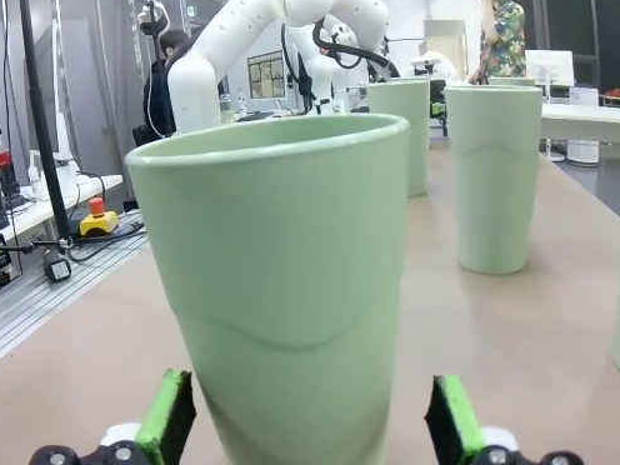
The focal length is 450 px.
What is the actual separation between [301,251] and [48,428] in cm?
24.5

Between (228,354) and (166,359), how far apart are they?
21.2cm

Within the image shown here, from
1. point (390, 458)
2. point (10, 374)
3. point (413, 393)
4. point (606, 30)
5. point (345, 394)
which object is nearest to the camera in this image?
point (345, 394)

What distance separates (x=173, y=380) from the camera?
0.13 m

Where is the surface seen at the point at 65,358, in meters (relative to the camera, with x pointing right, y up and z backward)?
(-0.199, -0.102, -0.318)

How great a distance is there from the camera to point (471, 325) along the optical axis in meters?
0.31

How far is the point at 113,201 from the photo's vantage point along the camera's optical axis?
4.24 meters

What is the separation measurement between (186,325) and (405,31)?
6000mm

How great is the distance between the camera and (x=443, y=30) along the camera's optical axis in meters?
4.89

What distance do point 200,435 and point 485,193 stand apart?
0.937 feet

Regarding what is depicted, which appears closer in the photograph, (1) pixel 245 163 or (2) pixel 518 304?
(1) pixel 245 163

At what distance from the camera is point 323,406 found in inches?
5.19

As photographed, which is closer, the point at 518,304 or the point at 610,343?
the point at 610,343

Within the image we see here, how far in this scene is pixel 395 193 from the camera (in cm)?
12.5

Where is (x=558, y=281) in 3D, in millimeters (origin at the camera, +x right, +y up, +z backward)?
(223, -42, -359)

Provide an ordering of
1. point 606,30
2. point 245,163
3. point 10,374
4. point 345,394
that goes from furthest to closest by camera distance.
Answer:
point 606,30
point 10,374
point 345,394
point 245,163

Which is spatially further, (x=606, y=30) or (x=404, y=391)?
(x=606, y=30)

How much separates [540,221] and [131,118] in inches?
183.24

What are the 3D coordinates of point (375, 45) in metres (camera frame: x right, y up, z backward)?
(0.175, 0.488, -1.096)

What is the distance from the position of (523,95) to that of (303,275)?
0.29 meters

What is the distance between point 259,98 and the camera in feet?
11.76

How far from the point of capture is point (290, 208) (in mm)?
106

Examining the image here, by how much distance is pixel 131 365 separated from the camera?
307 mm
